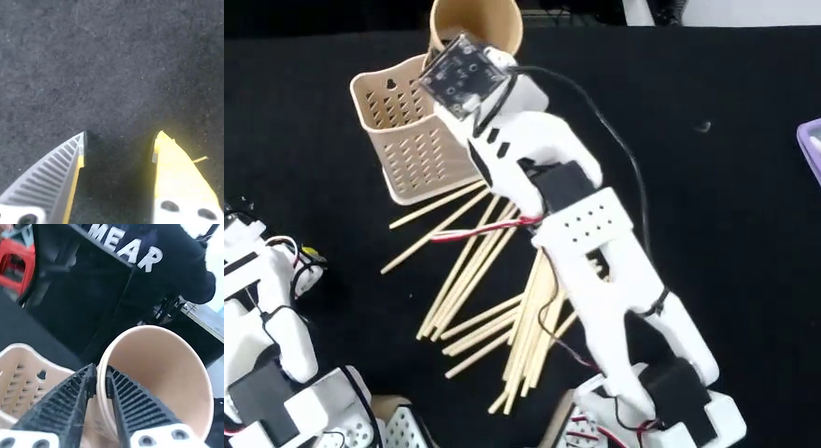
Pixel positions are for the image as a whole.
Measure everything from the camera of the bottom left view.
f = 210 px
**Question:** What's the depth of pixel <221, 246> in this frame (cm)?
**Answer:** 143 cm

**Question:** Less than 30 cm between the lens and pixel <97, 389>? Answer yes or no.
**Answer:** Yes

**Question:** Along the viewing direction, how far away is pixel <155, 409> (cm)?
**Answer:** 9 cm

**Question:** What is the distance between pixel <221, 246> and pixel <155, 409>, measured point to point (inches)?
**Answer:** 65 in

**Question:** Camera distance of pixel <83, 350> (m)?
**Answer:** 0.72 m

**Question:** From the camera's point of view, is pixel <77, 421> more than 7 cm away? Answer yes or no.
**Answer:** Yes

